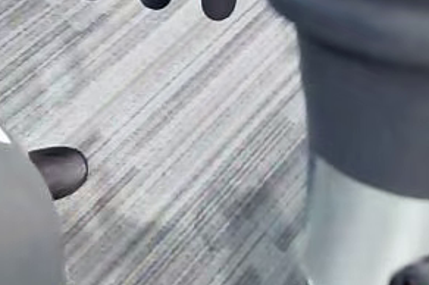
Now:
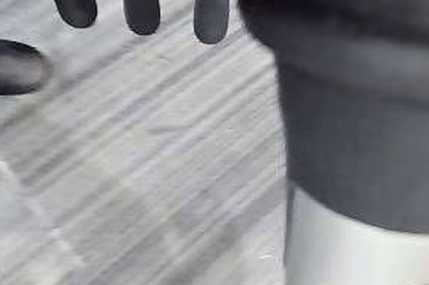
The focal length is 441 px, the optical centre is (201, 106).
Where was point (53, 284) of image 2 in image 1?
out of view
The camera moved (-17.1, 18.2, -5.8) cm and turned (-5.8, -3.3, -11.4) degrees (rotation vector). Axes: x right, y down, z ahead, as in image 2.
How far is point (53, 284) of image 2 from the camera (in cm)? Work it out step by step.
Same point in image 1: out of view, so can't triangulate
Estimated depth ≈ 54.8 cm
